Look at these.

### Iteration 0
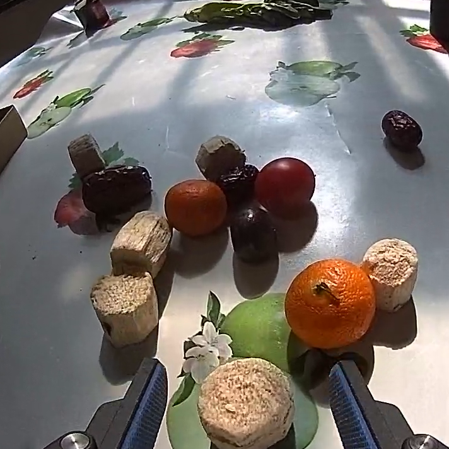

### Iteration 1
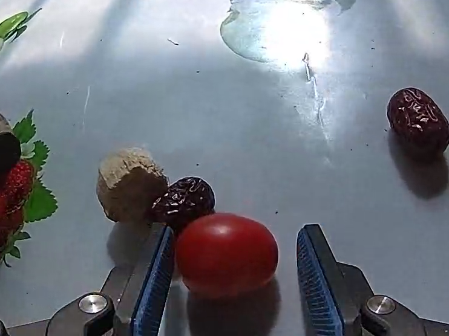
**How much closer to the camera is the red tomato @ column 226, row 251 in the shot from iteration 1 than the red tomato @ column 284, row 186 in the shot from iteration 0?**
3.2 inches.

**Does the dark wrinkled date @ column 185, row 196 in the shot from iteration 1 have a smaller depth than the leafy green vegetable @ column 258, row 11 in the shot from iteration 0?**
Yes.

